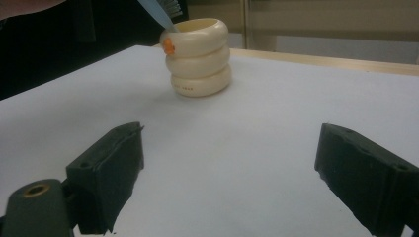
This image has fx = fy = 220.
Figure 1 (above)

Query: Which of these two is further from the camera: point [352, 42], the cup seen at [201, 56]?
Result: Point [352, 42].
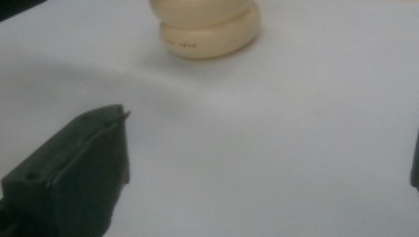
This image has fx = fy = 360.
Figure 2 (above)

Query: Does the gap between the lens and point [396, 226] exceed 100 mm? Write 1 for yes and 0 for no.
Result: 1
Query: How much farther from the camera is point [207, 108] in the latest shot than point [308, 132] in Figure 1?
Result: 39 mm.
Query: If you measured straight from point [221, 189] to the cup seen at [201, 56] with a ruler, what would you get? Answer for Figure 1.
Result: ~185 mm.
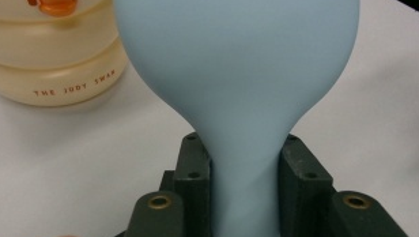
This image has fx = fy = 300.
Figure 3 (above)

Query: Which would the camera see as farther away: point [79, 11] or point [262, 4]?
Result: Point [79, 11].
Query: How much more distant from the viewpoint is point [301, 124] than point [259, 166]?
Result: ~155 mm.
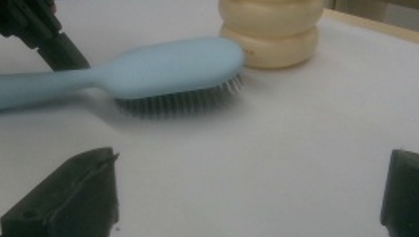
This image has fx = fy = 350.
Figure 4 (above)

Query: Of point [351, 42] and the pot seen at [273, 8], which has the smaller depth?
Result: The pot seen at [273, 8].
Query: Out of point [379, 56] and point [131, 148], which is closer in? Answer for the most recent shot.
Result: Point [131, 148].
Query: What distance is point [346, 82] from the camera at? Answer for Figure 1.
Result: ~321 mm.
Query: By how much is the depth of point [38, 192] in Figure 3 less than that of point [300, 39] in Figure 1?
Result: 1436 mm.
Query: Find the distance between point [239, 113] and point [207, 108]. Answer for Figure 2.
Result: ~27 mm.
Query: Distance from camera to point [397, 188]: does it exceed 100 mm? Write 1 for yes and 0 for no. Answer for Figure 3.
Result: 1
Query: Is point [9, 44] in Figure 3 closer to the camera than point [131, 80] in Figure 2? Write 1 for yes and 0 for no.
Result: 1
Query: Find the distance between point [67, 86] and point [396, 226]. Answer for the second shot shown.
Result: ~301 mm.
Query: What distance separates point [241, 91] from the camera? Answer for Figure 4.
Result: ~316 mm.
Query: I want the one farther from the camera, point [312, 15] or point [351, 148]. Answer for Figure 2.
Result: Point [312, 15].
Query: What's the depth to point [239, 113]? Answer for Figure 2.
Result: ~271 mm.
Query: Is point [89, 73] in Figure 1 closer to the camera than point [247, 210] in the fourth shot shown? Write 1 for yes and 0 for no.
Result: 0
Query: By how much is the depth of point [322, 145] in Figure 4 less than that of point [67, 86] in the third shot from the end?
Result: 101 mm.
